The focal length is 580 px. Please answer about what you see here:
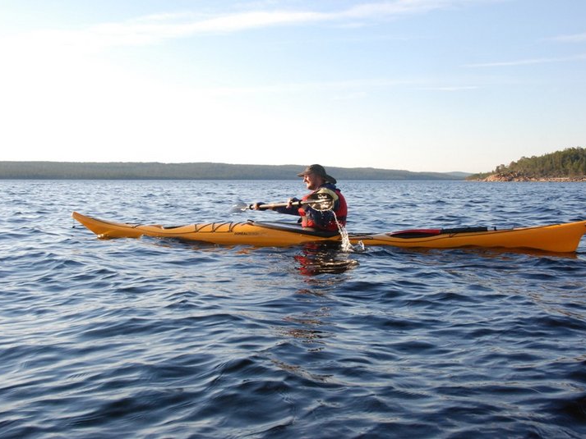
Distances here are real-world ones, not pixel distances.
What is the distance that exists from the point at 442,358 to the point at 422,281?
338 cm

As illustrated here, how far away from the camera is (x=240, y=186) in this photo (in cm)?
7850

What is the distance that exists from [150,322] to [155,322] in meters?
0.07

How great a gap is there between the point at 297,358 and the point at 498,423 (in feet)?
5.61

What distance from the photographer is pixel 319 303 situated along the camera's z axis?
6.78m

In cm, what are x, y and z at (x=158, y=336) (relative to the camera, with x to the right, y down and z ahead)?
(-127, 110, 547)

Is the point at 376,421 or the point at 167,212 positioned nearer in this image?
the point at 376,421

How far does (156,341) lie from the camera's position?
5284 mm

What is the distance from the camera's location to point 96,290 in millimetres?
7601

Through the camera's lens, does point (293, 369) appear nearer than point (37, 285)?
Yes

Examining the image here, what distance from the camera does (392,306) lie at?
6.63 metres

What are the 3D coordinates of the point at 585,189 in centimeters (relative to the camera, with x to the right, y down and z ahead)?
(2824, -293, 5700)

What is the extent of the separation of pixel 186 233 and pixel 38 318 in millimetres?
5942

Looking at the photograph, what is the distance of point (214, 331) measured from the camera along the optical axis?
560 centimetres

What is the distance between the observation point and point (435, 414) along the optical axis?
3.71m

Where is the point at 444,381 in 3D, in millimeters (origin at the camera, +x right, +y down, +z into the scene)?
(1097, 1175, 4262)

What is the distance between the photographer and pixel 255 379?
14.1ft

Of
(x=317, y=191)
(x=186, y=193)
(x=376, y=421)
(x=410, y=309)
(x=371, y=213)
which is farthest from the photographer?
(x=186, y=193)

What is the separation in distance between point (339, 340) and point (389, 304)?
1592 millimetres

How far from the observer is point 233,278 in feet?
27.3

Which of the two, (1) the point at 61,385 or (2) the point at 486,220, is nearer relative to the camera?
(1) the point at 61,385

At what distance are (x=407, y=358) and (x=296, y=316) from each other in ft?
5.52

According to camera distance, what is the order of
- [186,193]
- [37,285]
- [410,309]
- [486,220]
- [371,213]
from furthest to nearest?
[186,193]
[371,213]
[486,220]
[37,285]
[410,309]
